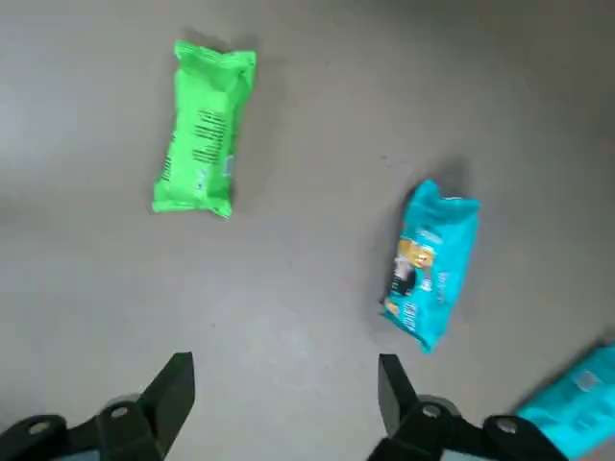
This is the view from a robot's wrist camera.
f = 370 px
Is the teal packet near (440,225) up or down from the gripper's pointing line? up
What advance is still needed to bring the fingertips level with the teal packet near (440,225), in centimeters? around 10.9 centimeters
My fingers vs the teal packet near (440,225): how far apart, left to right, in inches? 3.9 inches right
